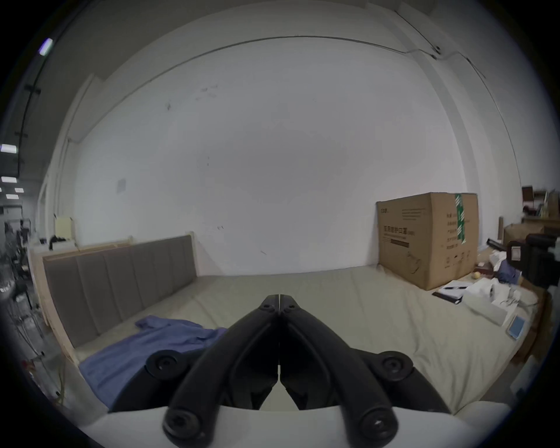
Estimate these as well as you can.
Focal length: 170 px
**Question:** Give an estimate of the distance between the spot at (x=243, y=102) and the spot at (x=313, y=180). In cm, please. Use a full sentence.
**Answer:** The direct distance between the spot at (x=243, y=102) and the spot at (x=313, y=180) works out to 98 cm.

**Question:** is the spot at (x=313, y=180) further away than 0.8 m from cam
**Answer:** yes

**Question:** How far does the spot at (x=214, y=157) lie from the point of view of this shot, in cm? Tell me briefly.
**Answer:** The depth of the spot at (x=214, y=157) is 125 cm.

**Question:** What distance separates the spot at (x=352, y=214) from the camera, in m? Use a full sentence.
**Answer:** The camera is separated from the spot at (x=352, y=214) by 1.19 m.

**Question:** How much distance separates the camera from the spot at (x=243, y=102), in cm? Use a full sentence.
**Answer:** Along the camera's viewing axis, the spot at (x=243, y=102) is 122 cm out.

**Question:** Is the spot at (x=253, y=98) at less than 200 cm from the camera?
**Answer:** yes

